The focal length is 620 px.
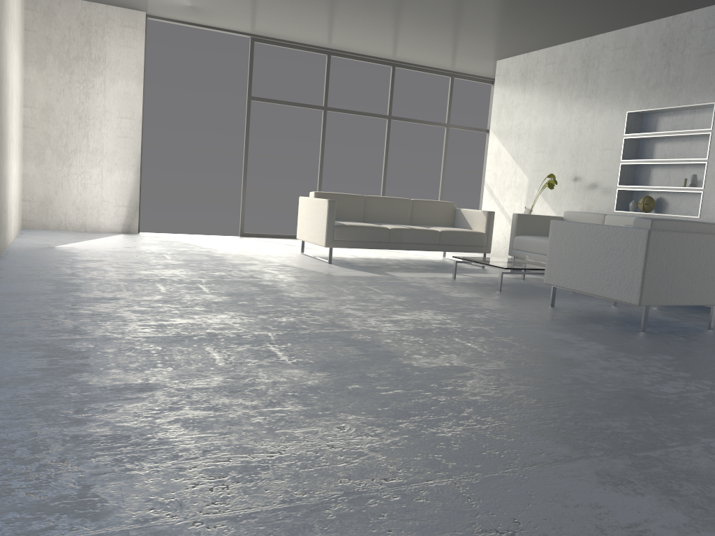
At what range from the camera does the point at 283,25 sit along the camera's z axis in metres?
7.06

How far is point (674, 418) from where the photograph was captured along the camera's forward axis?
6.84 ft

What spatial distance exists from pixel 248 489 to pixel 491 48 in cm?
700

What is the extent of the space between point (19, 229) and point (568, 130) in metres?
5.93

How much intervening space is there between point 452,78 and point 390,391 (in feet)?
24.9

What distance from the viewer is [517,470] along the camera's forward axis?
1576mm

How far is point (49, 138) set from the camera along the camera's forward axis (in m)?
6.73

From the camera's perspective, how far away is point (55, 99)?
6.70 meters

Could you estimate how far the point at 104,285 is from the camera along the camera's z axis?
3.74 meters

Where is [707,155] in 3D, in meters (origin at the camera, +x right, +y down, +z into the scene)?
(3.01, -0.97, 5.32)

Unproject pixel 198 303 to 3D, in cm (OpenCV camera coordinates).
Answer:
(-87, 20, 339)

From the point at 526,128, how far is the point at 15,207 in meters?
5.61

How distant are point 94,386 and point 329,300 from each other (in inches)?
78.2

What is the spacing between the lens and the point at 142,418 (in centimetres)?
173

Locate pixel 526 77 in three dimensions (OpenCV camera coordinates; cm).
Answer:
(204, -230, 745)

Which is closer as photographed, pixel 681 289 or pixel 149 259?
pixel 681 289

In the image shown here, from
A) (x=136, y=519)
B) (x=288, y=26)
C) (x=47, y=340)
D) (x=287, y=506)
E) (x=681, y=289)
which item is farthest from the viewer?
(x=288, y=26)

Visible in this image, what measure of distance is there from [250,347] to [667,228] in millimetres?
2552

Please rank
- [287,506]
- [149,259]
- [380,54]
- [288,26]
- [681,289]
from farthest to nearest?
1. [380,54]
2. [288,26]
3. [149,259]
4. [681,289]
5. [287,506]

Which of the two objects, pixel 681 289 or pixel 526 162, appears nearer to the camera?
pixel 681 289

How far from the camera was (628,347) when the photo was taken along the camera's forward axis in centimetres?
315

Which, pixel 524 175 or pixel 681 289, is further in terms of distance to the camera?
pixel 524 175

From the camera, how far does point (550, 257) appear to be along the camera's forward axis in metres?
4.17
